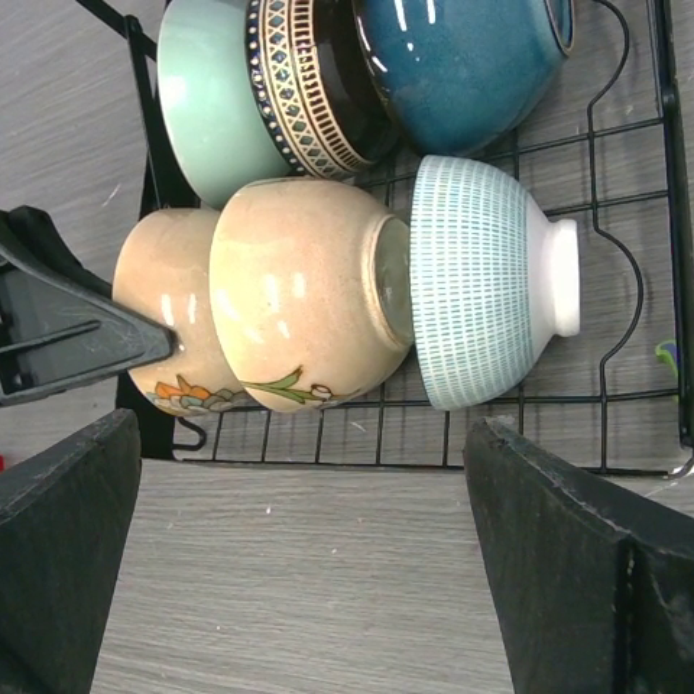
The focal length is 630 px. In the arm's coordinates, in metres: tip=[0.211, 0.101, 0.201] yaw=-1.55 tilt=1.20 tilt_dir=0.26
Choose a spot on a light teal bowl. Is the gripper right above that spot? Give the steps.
Light teal bowl: at (229, 158)
Going straight down, the gripper lands at: (504, 476)
Error right in the image ≈ -0.109 m
Error up in the image ≈ 0.163 m
Image right, in the arm's axes = (cos(yaw), sin(yaw)) = (cos(-1.55), sin(-1.55)) = (0.021, -1.000)
Image up, in the arm's axes = (-sin(yaw), cos(yaw)) = (1.000, 0.021)
Move = error right × image right + error up × image up = -0.109 × (0.021, -1.000) + 0.163 × (1.000, 0.021) = (0.161, 0.112) m
Goal = tip + move = (0.211, 0.101) + (0.161, 0.112) = (0.372, 0.213) m
Length of the move = √(0.161² + 0.112²) = 0.196 m
Lined up (within 0.02 m)? 0.196 ≥ 0.02, so no
